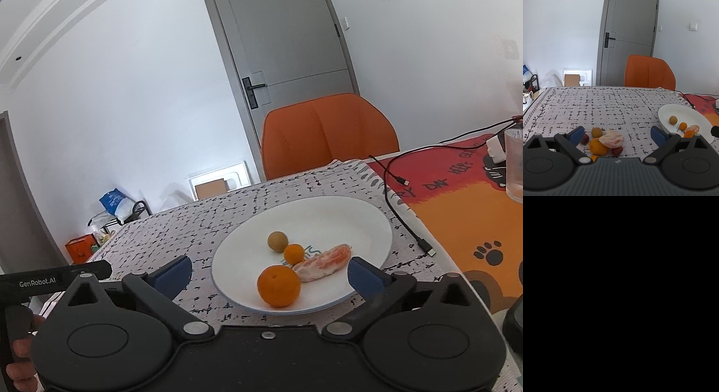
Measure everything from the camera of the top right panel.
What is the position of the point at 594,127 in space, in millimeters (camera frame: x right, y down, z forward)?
(-66, 74, 273)

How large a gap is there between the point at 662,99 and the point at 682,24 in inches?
45.44

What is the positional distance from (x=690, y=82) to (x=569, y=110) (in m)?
1.149

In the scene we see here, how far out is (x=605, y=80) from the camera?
1.756m

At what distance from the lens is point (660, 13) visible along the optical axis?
134.8 centimetres

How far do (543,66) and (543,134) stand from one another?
5.552 feet

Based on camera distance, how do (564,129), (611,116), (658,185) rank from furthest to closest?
1. (611,116)
2. (564,129)
3. (658,185)

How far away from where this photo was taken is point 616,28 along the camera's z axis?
56.48 inches

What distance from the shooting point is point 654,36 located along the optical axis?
159.1cm

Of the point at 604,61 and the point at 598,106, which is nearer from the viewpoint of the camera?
the point at 598,106

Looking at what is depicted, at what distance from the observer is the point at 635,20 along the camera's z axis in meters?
1.425

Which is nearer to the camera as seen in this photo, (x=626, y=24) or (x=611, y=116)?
(x=611, y=116)

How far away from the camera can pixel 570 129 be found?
0.248 m

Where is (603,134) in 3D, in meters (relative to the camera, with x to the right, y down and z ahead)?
(-0.044, 0.088, 0.262)

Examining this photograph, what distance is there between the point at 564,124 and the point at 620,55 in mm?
1560

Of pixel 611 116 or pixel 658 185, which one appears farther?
pixel 611 116

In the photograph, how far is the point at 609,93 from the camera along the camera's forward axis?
1.565ft

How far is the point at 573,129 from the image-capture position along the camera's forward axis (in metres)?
0.252

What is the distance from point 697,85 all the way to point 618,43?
1227mm

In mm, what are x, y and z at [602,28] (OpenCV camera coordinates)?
(-267, -1008, 1386)

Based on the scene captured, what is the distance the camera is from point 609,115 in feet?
1.075

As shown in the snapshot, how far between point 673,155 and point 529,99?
168.7 centimetres

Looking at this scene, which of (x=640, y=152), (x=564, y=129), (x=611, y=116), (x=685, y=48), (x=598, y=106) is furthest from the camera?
(x=685, y=48)
